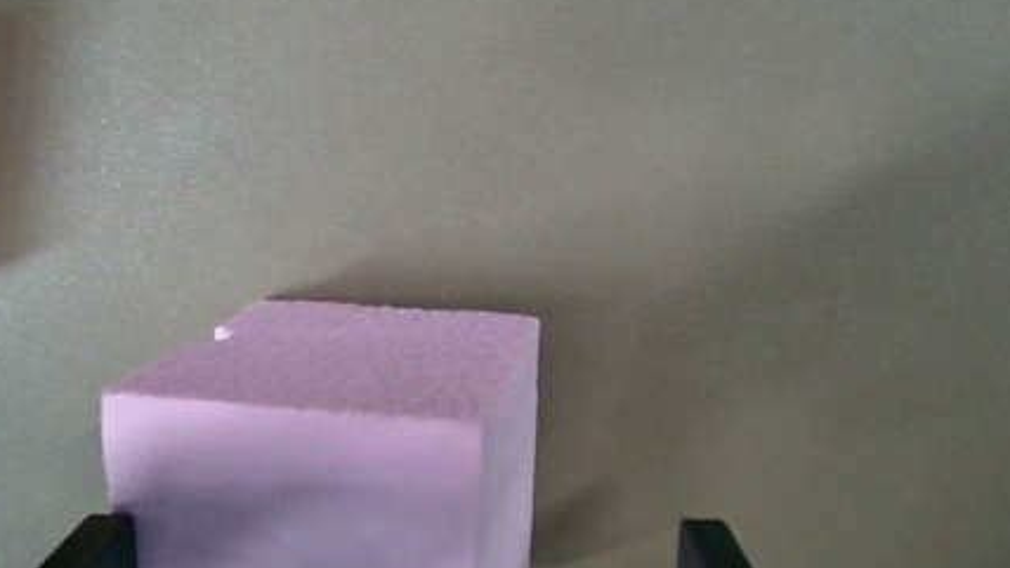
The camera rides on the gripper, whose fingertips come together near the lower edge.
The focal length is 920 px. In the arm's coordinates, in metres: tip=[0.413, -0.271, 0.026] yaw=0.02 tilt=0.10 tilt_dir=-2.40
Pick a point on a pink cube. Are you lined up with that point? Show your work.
Pink cube: pixel (317, 562)
Spot straight below the gripper: (410, 565)
Gap right in the image ≈ -0.010 m
Gap up in the image ≈ 0.014 m
Image right, in the arm's axes = (cos(yaw), sin(yaw)) = (cos(0.02), sin(0.02)) = (1.000, 0.020)
Image up, in the arm's axes = (-sin(yaw), cos(yaw)) = (-0.020, 1.000)
Move = gap right * image right + gap up * image up = -0.010 * (1.000, 0.020) + 0.014 * (-0.020, 1.000) = (-0.010, 0.014) m
New position = tip + move = (0.413, -0.271) + (-0.010, 0.014) = (0.403, -0.257) m
Length of the move = sqrt((-0.010)^2 + 0.014^2) = 0.017 m
Lined up (within 0.02 m)? 0.017 < 0.02, so yes
